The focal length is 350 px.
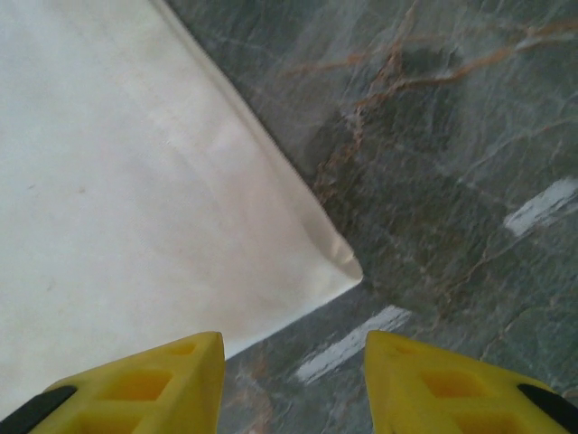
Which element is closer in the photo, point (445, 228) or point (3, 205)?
point (445, 228)

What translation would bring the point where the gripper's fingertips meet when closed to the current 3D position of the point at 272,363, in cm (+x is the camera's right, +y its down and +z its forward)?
(-0.8, 1.8, 3.2)

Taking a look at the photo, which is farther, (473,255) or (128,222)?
(128,222)

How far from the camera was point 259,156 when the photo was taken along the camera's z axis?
103mm

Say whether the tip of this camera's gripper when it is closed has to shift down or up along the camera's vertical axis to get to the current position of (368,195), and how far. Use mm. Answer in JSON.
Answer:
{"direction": "up", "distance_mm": 40}

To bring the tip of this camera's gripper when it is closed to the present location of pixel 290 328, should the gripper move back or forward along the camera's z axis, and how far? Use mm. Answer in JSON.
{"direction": "forward", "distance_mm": 25}

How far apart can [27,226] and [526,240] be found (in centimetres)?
17.1

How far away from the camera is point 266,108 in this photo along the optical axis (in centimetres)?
9.9

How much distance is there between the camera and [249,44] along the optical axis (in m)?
0.095

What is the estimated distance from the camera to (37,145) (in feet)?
0.407

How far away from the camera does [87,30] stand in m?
0.106

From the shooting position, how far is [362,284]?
0.107m

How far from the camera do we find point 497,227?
9.2cm

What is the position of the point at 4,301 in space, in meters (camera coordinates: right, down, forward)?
(-0.127, 0.039, 0.154)

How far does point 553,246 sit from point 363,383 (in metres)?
0.070

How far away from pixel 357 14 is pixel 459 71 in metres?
0.028

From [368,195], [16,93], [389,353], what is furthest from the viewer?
[16,93]

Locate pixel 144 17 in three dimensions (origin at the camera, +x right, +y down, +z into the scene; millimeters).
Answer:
(-42, -56, 100)

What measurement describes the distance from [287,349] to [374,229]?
0.174 feet

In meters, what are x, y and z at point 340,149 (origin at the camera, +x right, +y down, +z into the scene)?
(0.013, -0.018, 0.097)

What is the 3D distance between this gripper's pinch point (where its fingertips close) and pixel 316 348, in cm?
2.8

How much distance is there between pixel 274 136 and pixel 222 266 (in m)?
0.047

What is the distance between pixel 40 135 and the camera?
0.401 ft

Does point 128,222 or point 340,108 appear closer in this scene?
point 340,108

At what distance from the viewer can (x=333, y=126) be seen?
0.096m

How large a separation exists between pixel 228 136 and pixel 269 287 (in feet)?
0.162

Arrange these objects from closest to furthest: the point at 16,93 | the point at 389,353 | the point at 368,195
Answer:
the point at 389,353, the point at 368,195, the point at 16,93
